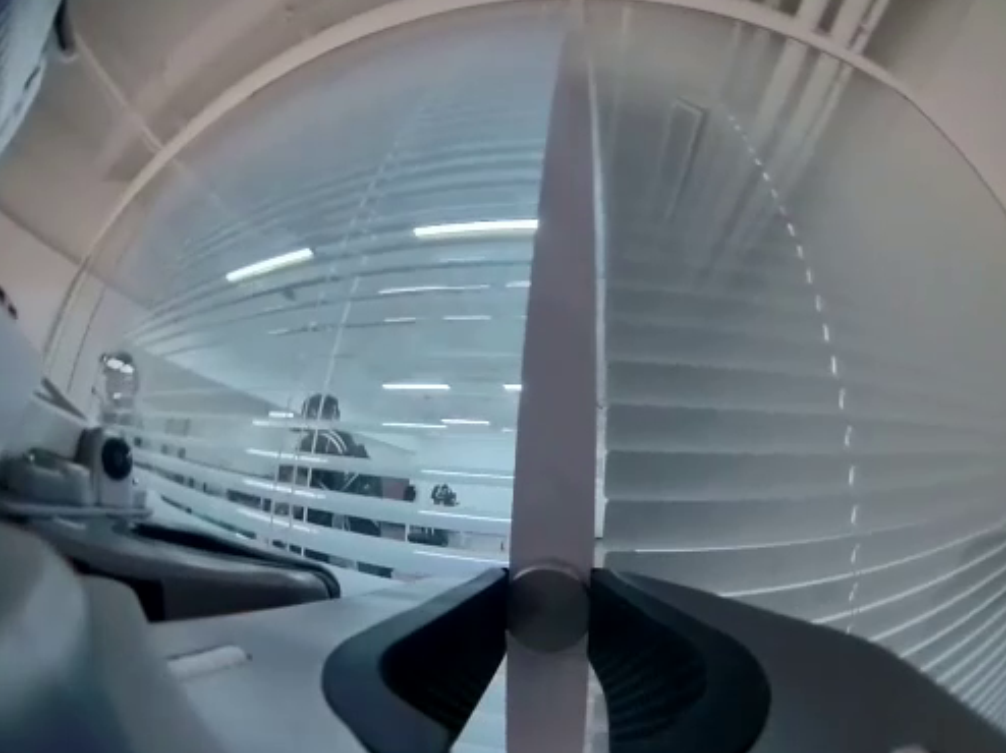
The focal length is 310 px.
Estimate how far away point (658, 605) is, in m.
0.067
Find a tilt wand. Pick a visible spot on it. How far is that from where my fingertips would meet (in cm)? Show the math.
Where the fingertips would meet: at (528, 563), depth ~ 10.7 cm
Tilt wand: at (561, 310), depth ~ 11.8 cm
Ahead = object depth - fingertip depth = 11.8 - 10.7 = 1.1 cm
Right of the fingertips ~ 1.3 cm
Down from the fingertips ~ -9.7 cm
Distance = sqrt(ahead**2 + right**2 + down**2) = sqrt(1.1**2 + 1.3**2 + (-9.7)**2) = 9.8 cm
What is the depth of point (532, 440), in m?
0.110
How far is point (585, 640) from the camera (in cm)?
9.5
